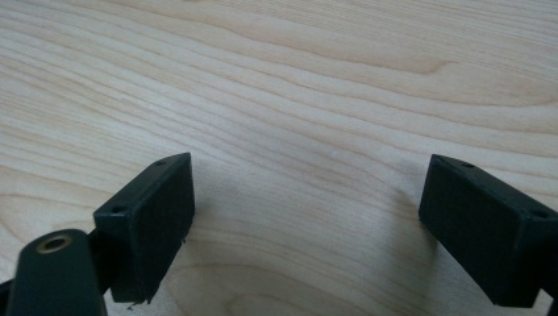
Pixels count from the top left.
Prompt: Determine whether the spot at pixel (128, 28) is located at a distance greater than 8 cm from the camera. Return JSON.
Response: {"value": true}

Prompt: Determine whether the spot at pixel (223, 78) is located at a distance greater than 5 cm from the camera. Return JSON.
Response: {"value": true}

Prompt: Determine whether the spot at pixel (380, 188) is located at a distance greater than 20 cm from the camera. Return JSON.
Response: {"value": false}

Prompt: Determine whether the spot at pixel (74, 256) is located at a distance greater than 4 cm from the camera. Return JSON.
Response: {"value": true}

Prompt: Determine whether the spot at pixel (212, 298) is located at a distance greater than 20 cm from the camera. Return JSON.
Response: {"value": false}

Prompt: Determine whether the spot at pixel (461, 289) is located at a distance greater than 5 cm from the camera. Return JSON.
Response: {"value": true}

